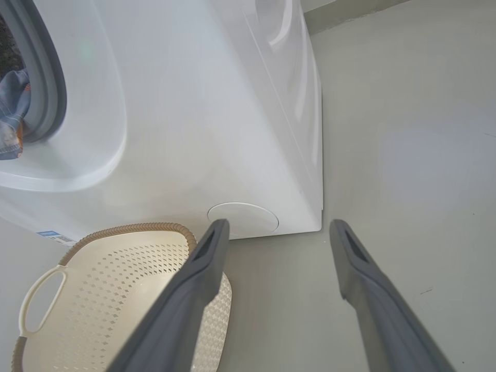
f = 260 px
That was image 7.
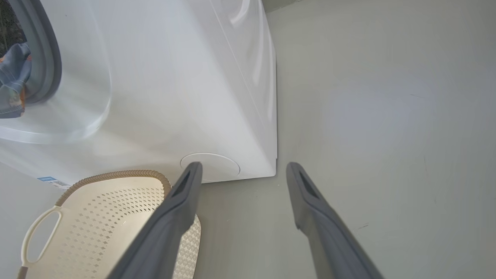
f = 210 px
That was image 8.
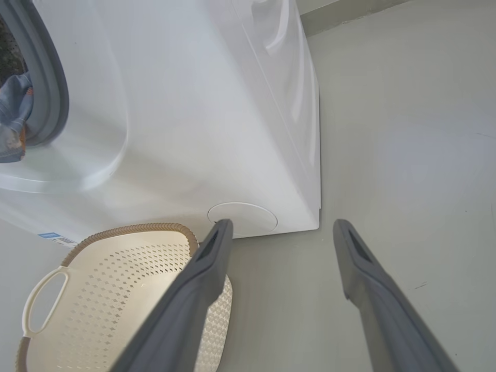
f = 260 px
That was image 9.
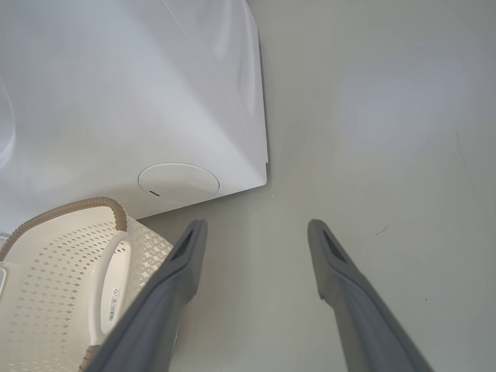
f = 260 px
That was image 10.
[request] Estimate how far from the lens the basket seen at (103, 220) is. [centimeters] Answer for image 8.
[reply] 43.6
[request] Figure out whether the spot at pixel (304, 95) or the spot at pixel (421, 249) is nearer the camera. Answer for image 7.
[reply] spot at pixel (421, 249)
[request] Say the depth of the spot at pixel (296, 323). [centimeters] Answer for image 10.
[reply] 26.5
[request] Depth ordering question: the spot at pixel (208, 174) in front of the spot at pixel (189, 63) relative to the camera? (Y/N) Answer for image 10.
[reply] N
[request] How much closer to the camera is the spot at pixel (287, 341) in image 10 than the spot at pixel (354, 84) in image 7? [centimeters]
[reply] 27.0
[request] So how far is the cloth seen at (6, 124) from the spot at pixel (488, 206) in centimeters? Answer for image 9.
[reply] 58.4
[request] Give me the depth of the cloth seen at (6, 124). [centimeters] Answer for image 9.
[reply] 29.7
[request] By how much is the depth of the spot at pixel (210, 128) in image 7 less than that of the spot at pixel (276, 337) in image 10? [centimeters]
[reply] 4.1
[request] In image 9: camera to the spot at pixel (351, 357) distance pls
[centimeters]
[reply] 27.5
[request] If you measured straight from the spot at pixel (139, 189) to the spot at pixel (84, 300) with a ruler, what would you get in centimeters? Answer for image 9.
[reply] 25.7
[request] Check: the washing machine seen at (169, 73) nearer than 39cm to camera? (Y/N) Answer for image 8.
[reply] Y
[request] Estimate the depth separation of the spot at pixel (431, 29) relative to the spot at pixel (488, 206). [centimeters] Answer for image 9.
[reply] 23.3
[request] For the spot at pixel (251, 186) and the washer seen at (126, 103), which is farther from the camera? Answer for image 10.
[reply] spot at pixel (251, 186)
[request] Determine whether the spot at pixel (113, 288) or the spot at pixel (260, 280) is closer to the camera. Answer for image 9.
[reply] spot at pixel (260, 280)
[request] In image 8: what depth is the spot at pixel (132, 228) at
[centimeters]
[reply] 45.0
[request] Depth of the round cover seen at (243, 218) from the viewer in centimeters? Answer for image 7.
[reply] 34.8
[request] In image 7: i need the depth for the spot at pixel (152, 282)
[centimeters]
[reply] 48.2
